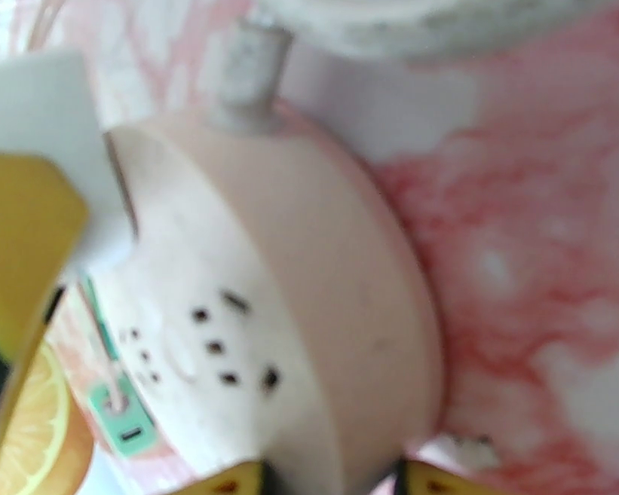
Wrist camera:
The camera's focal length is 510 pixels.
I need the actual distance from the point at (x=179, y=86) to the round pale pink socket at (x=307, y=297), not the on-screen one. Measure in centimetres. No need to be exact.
8 centimetres.
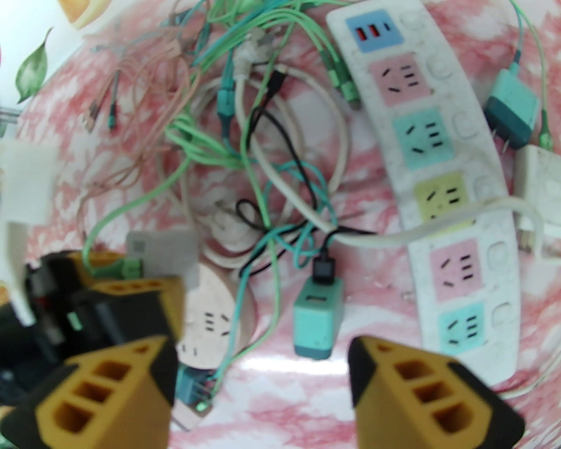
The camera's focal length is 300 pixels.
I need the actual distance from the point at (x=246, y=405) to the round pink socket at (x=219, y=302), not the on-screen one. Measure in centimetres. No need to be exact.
13 centimetres.
